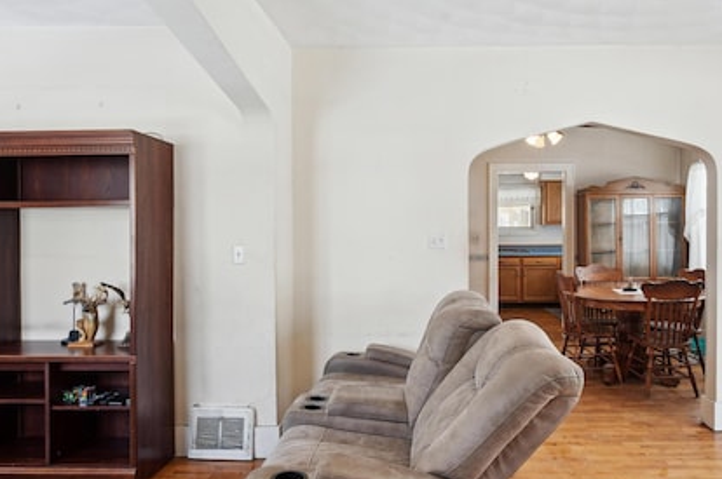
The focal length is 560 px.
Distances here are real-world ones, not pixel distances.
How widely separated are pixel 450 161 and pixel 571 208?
430cm

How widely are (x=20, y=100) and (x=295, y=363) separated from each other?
2366 millimetres

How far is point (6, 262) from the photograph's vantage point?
3.57 m

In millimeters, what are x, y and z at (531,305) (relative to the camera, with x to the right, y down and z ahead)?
(2770, 1073, 8901)

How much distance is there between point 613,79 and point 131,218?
122 inches

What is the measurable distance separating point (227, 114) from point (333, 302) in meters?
1.39

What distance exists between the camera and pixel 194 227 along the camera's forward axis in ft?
11.8

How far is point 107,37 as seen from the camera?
11.8 feet

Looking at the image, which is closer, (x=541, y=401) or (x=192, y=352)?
(x=541, y=401)

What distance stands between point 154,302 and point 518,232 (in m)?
7.41

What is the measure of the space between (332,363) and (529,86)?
222 centimetres

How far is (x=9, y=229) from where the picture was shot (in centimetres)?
360

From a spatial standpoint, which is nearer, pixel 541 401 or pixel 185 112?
pixel 541 401

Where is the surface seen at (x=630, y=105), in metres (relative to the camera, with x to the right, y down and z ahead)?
(1.83, -0.91, 3.64)

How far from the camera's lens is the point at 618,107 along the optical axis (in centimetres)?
364

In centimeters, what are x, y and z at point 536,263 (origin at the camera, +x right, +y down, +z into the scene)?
(283, 39, 881)

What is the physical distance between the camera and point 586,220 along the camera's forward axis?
6.94 metres

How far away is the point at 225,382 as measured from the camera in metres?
3.60

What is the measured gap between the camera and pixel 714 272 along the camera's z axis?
364cm

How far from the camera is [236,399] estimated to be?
359 cm
